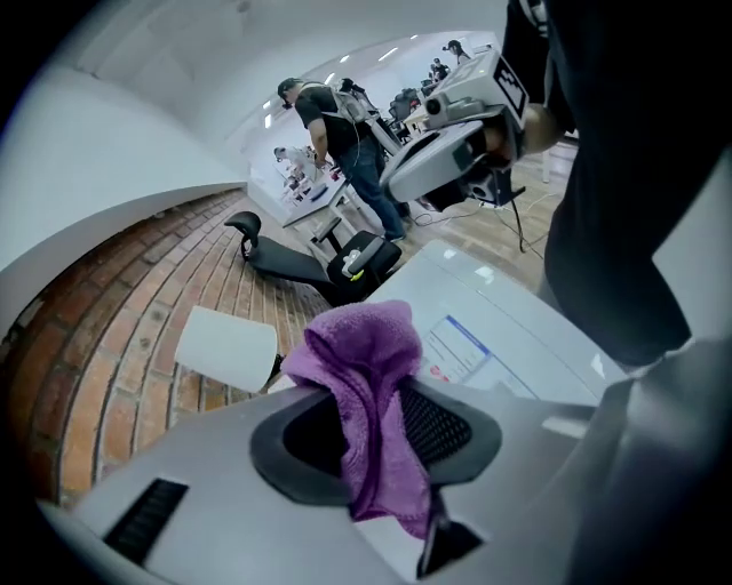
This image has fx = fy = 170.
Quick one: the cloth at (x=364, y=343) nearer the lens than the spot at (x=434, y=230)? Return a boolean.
True
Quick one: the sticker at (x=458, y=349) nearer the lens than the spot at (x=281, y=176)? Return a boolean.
True
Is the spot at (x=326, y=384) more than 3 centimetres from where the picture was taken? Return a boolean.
True
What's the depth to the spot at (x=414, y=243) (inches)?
~61.3 inches.
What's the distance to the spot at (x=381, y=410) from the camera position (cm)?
~8.2 centimetres.
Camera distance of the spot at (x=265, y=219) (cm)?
~172.8 centimetres.
